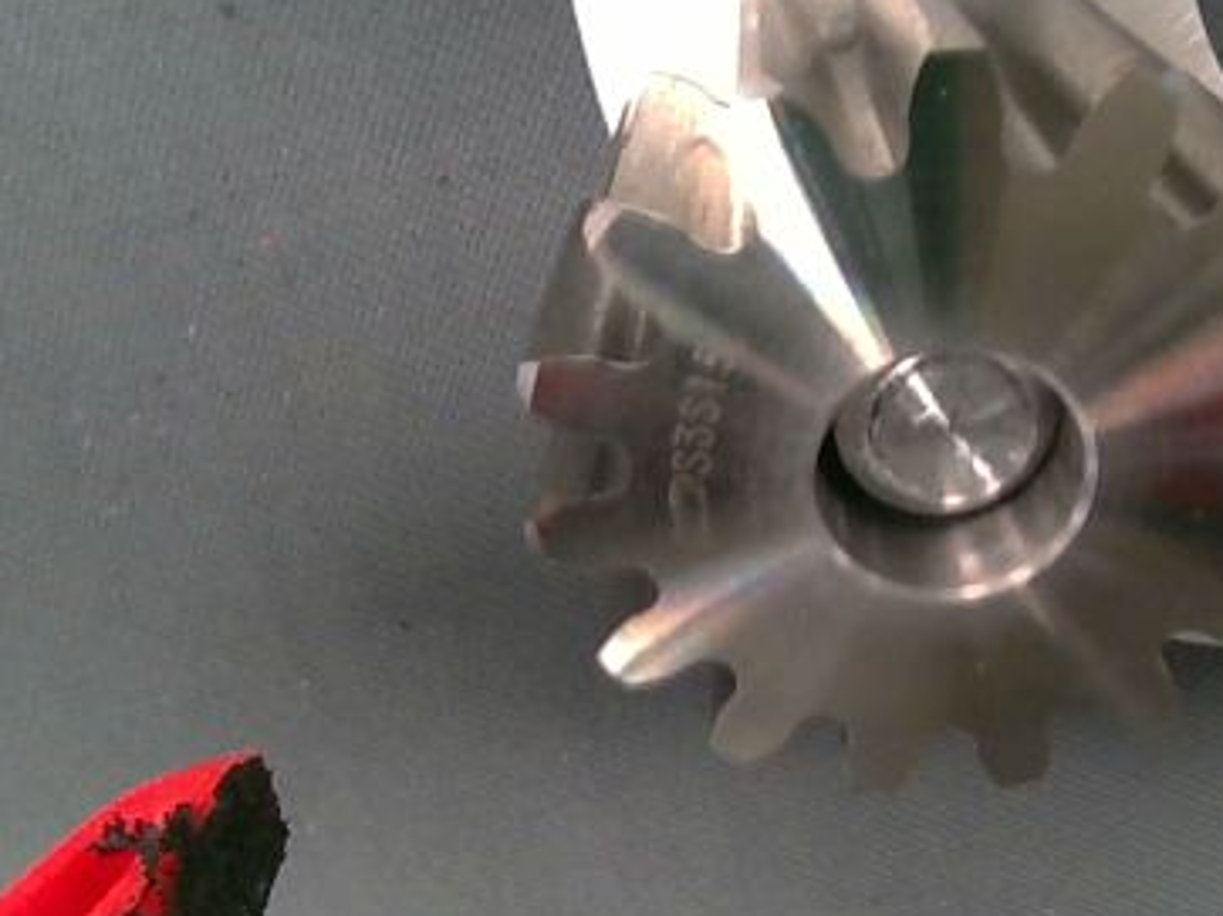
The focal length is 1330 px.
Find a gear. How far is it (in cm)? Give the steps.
Position in the image: (930, 356)
Edge pixels: (727, 697), (1166, 68)
Apparent size = sqrt((1166 - 727)**2 + (697 - 68)**2) = 767 px
True size ~ 4.7 cm
Depth = focal length * true size / apparent size = 1330 * 4.7 / 767 = 8.1 cm
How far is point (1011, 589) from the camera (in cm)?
8.4
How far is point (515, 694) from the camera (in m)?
0.134
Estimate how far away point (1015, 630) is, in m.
0.085
